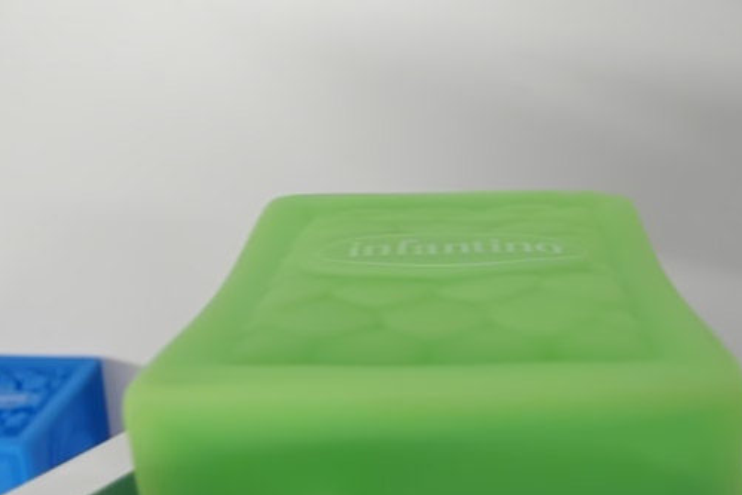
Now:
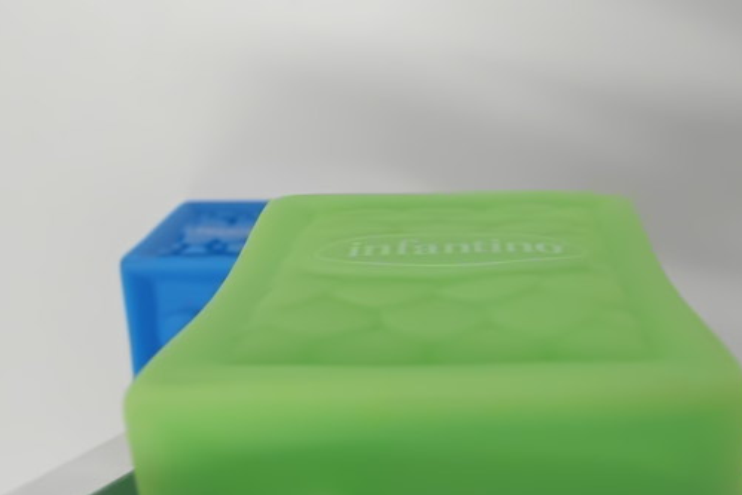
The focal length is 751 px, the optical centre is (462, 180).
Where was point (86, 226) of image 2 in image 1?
out of view
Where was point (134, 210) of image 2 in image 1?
out of view
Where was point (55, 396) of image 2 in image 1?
out of view
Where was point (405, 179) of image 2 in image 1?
[164, 337]
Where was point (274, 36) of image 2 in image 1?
[30, 211]
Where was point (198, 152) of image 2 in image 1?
out of view
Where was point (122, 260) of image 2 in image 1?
out of view
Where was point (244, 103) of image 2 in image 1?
[7, 269]
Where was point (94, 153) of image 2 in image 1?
out of view
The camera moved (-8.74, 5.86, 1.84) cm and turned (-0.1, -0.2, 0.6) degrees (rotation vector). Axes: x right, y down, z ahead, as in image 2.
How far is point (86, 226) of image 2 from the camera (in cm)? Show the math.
Match in image 1: out of view, so can't triangulate
Estimated depth: about 26.4 cm
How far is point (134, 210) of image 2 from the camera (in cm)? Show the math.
Match in image 1: out of view, so can't triangulate
Estimated depth: about 26.2 cm
